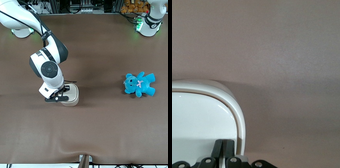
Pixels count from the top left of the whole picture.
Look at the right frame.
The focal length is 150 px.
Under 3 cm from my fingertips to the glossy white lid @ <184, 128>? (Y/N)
N

